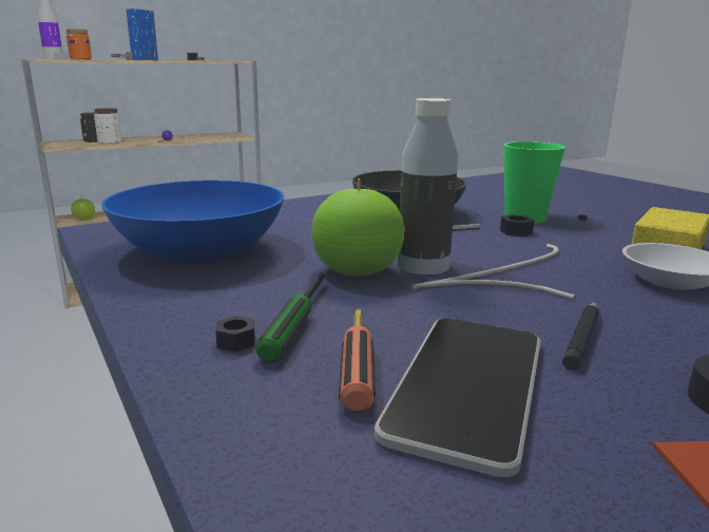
Nearer to camera: the screwdriver at (286, 325), or pixel (355, 267)? Tell me briefly.
Pretty sure it's the screwdriver at (286, 325).

camera distance: pixel (266, 274) less than the phone at (464, 398)? True or false?
False

Report the depth value at the bottle at (428, 190). Answer in cm. Tell me briefly.
About 49.4 cm.

quick check: pixel (380, 515) or pixel (137, 214) closer to cam? Tell me briefly.
Going with pixel (380, 515).

depth of the bowl at (676, 262)
Answer in cm. Tell me briefly.
53.6 cm, roughly.

Work out how far pixel (43, 400) is from the camera's viewpoint. Answer in cm. Tell me briefly.
Maybe 147.4 cm.

Work out how far pixel (575, 364) is from the camera's viewpoint. Answer in cm. Tell me briefly.
Around 35.9 cm.

Quick check: how far is the phone at (464, 398) from the bowl at (676, 262)? Answer in cm. Tell me briefly.
33.6 cm

